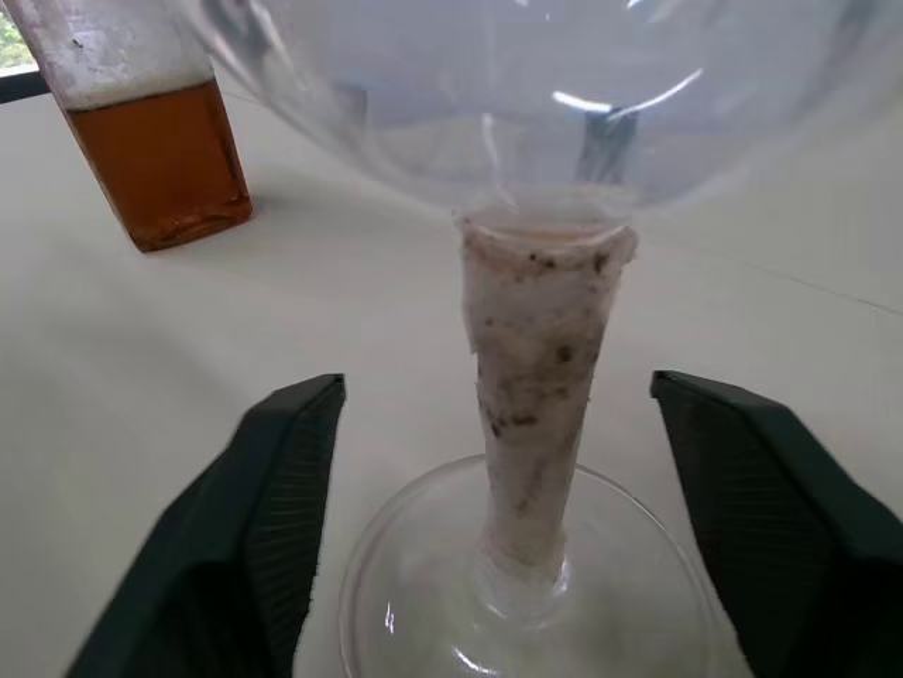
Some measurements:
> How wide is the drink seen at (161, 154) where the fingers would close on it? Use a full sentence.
A gripper closing on the drink seen at (161, 154) needs an opening of about 5.2 centimeters.
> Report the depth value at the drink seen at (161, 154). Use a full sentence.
The distance between the lens and the drink seen at (161, 154) is 21.6 centimeters.
